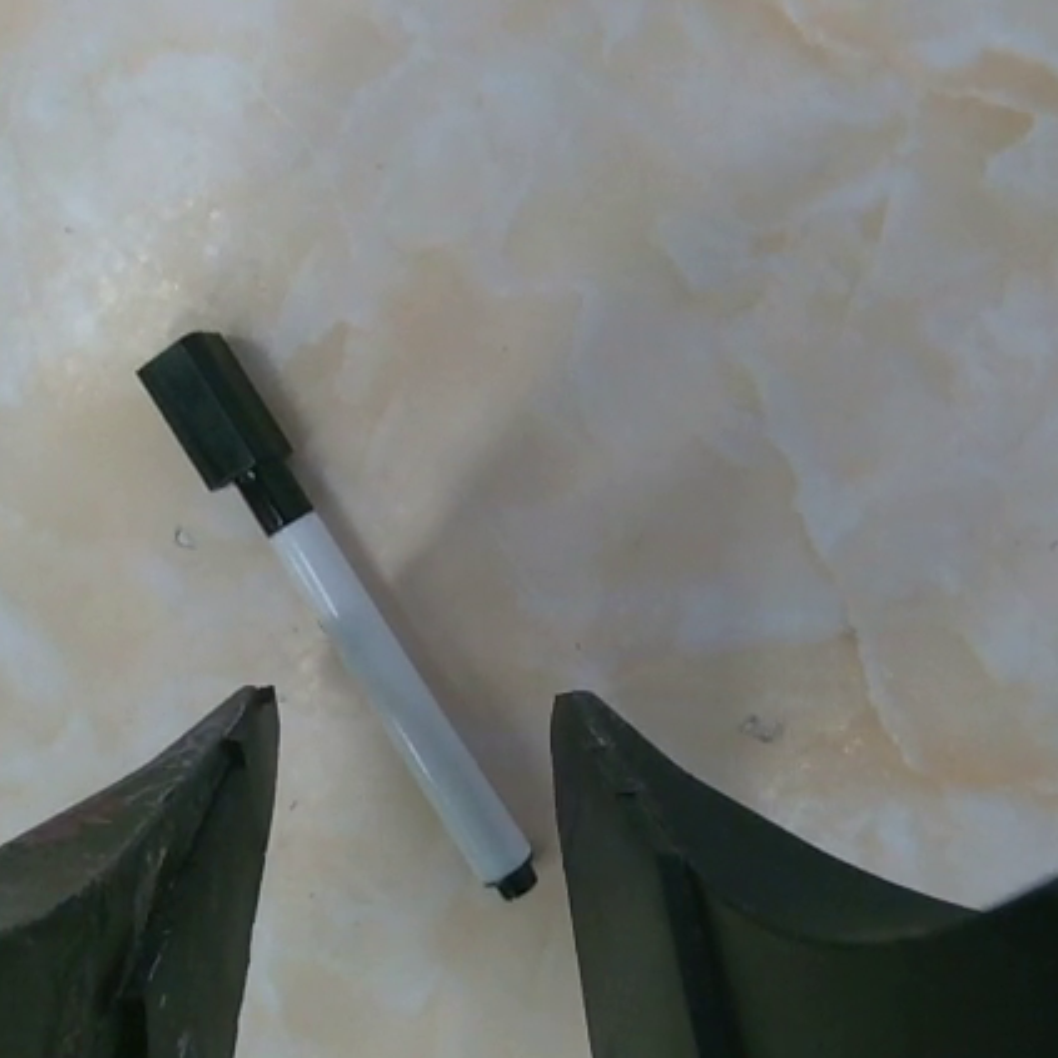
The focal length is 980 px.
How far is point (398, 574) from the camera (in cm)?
16.4
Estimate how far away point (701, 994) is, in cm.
7.0
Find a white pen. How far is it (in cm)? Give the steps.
Pixel: (196, 378)
Edges: (174, 347), (519, 895)
Size in the image = sqrt((519 - 174)^2 + (895 - 347)^2) = 648 px
Real size: about 10.4 cm
Distance = focal length * real size / size in the image = 980 * 10.4 / 648 = 15.7 cm
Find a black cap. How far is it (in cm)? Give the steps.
Pixel: (233, 441)
Edges: (174, 346), (285, 524)
Size in the image = sqrt((285 - 174)^2 + (524 - 346)^2) = 210 px
Real size: about 3.2 cm
Distance = focal length * real size / size in the image = 980 * 3.2 / 210 = 14.9 cm
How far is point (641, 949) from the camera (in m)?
0.087
